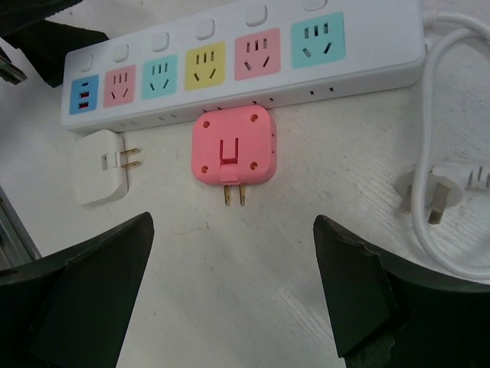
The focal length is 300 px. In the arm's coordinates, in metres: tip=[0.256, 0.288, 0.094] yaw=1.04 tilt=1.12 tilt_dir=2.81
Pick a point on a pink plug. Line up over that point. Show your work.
Pink plug: at (233, 139)
Where the gripper would land: (276, 230)
Gap right in the picture ≈ -0.026 m
Gap up in the picture ≈ 0.066 m
Picture right, in the arm's axes = (cos(yaw), sin(yaw)) = (cos(1.04), sin(1.04)) = (0.506, 0.862)
Picture up, in the arm's axes = (-sin(yaw), cos(yaw)) = (-0.862, 0.506)
Move = gap right × picture right + gap up × picture up = -0.026 × (0.506, 0.862) + 0.066 × (-0.862, 0.506) = (-0.070, 0.011) m
Target = tip + move = (0.256, 0.288) + (-0.070, 0.011) = (0.186, 0.299) m
Distance to move = √((-0.070)² + 0.011²) = 0.071 m
Lined up before moving (within 0.02 m)? 0.071 ≥ 0.02, so no
